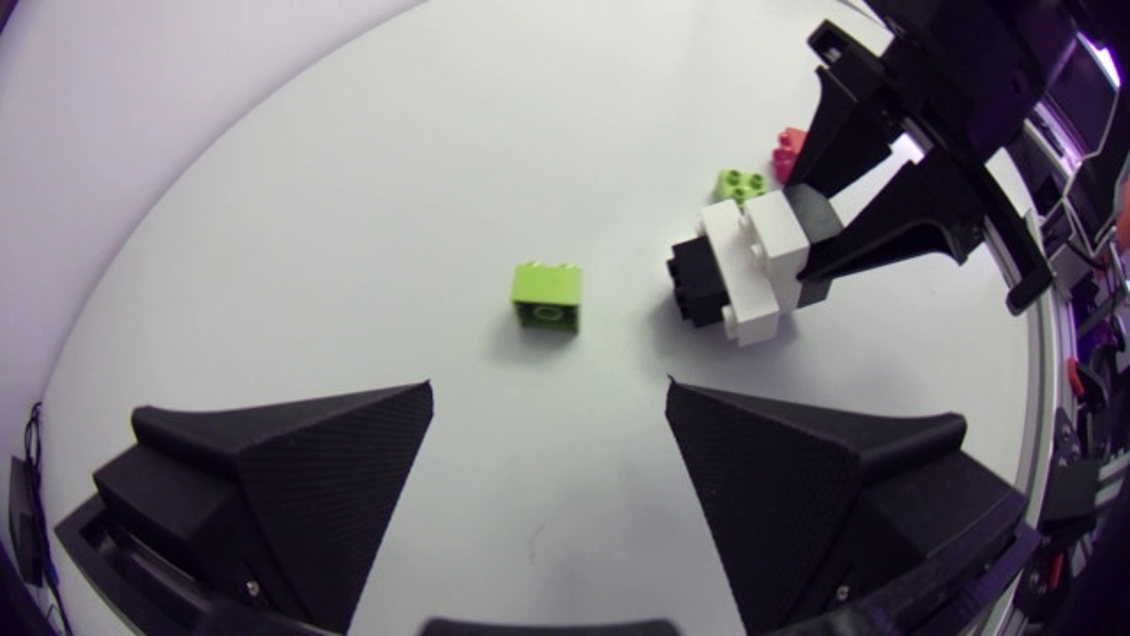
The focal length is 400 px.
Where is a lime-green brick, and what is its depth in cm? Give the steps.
Pixel: (548, 283)
Edge pixels: (513, 293), (580, 299)
Apparent size = √((580 - 513)² + (299 - 293)²) = 67 px
Actual size ≈ 3.0 cm
Distance from the camera = focal length × actual size / apparent size = 400 × 3.0 / 67 = 17.9 cm
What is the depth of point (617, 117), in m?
0.289
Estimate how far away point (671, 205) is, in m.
0.241
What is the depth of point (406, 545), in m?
0.154
